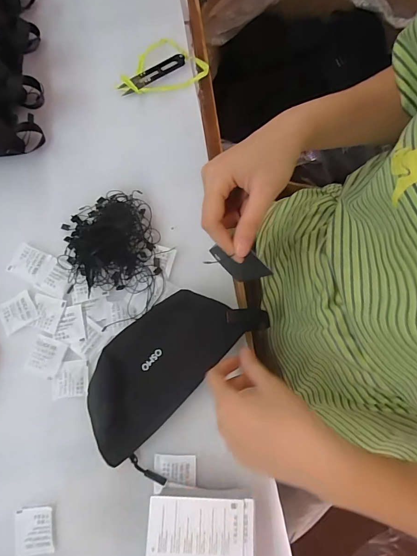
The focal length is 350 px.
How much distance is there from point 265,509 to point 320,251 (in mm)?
274

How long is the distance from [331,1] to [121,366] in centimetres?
105.7

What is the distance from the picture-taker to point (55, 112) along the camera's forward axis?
0.460 m

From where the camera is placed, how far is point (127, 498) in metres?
0.382

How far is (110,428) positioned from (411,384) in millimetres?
279

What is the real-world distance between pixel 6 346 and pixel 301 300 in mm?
334

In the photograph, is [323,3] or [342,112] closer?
[342,112]

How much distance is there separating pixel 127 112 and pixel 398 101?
332mm

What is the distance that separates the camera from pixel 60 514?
0.375 metres

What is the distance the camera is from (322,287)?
1.188ft

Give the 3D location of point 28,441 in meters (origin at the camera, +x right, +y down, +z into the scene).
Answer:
(-0.193, 0.173, 0.389)

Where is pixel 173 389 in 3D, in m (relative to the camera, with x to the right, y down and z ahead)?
(-0.037, 0.113, 0.371)

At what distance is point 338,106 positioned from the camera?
307mm

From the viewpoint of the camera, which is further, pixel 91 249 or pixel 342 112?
pixel 91 249

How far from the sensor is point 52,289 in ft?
1.368

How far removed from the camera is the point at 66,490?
382 millimetres

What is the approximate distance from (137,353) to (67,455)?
0.132 m

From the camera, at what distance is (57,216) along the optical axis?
436mm

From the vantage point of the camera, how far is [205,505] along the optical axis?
354 millimetres

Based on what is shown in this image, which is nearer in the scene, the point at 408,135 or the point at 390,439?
the point at 408,135

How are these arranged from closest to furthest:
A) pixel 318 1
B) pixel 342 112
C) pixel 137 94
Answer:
pixel 342 112 < pixel 137 94 < pixel 318 1

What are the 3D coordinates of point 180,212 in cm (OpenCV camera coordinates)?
(-3.6, -8.6, 44.6)

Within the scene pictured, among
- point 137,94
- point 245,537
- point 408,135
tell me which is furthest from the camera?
point 137,94
